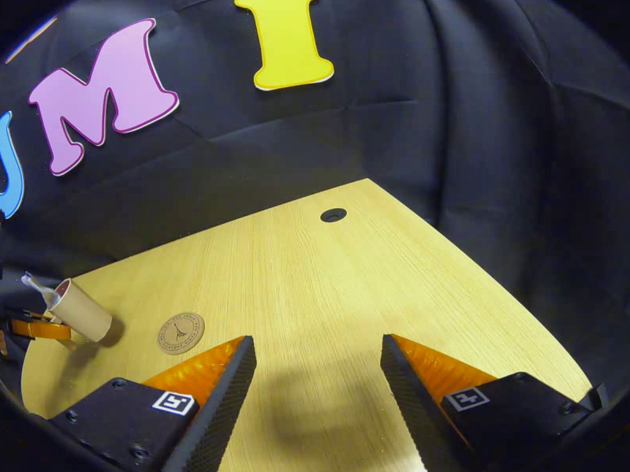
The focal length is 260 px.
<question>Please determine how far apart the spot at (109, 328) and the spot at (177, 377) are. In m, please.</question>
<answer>It comes to 0.413 m.</answer>
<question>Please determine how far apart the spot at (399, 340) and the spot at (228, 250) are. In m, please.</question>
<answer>It comes to 0.401 m.</answer>
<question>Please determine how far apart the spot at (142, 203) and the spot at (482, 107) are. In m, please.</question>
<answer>It comes to 0.777 m.</answer>
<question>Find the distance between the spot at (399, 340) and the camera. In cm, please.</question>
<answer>I'd estimate 13.3 cm.</answer>
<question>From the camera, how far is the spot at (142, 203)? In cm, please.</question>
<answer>47.5 cm from the camera.</answer>
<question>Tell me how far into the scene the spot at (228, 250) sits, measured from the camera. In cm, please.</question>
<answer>Roughly 46.8 cm from the viewpoint.</answer>
